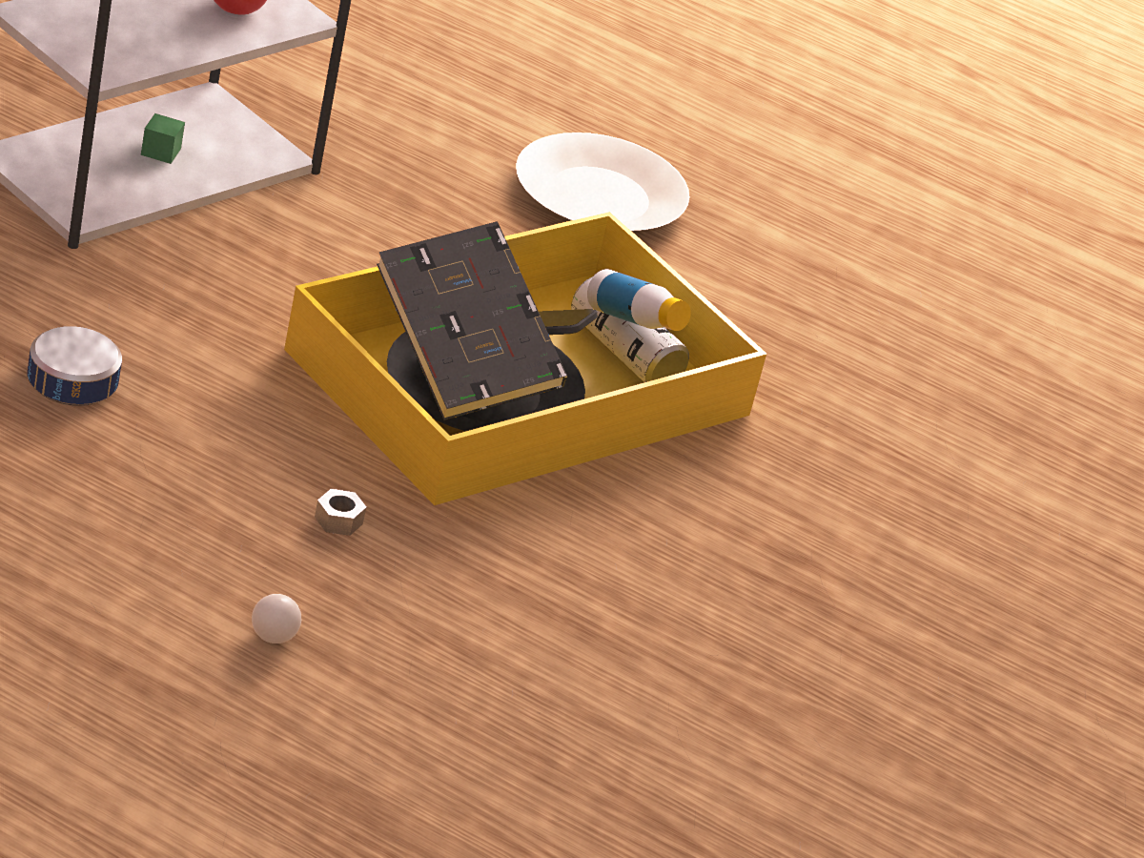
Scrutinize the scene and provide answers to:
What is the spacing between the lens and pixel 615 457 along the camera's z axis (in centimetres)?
335.2

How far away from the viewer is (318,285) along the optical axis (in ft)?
11.008

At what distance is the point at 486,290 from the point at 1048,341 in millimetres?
672

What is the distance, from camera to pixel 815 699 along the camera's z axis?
10.225 ft

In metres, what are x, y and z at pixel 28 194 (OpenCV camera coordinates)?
(-0.540, -0.233, 3.495)

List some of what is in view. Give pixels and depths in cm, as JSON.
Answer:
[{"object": "block", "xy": [162, 138], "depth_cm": 357.7}, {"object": "nut", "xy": [340, 512], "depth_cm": 316.6}]

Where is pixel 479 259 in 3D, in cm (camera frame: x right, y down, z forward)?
(-8.8, -16.1, 334.0)

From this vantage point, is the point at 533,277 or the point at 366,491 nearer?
the point at 366,491

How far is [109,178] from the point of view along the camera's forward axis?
3547mm

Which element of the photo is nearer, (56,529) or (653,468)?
(56,529)

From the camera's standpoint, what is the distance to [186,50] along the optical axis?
3.455 meters

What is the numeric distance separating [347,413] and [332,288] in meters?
0.130

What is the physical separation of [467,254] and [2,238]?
1.545 feet

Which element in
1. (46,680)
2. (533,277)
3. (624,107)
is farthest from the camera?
(624,107)

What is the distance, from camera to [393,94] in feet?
12.498

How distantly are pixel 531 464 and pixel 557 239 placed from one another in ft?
1.079

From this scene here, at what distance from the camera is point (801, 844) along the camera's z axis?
2958 millimetres

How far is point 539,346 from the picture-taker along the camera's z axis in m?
3.303
